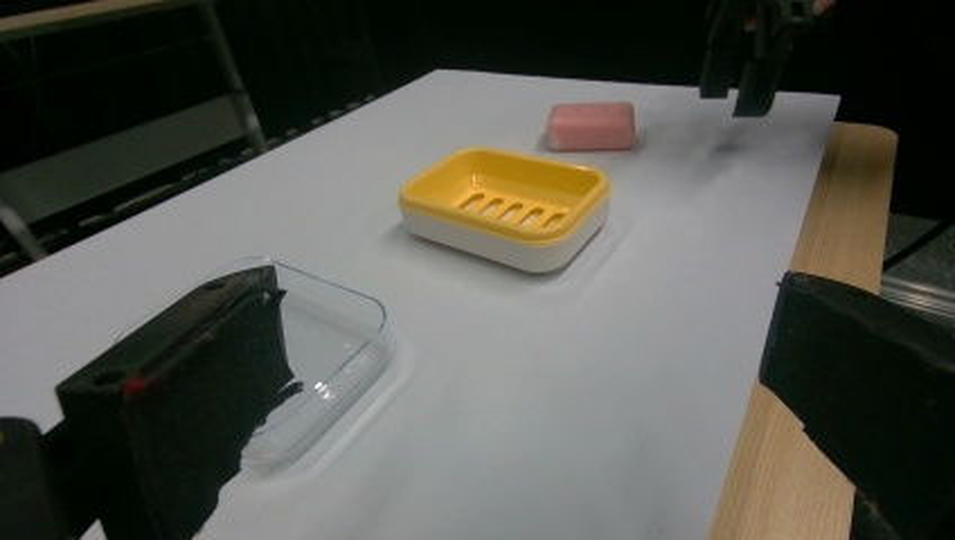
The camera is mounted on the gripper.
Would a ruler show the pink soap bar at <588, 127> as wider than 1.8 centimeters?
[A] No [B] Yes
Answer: B
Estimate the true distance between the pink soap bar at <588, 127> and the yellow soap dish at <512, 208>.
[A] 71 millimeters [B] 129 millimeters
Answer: B
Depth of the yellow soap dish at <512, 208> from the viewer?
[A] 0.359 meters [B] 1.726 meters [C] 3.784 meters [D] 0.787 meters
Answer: A
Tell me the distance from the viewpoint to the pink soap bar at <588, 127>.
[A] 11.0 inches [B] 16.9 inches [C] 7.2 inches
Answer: B
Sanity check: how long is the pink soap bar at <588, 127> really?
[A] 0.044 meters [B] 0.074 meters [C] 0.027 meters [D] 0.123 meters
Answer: B
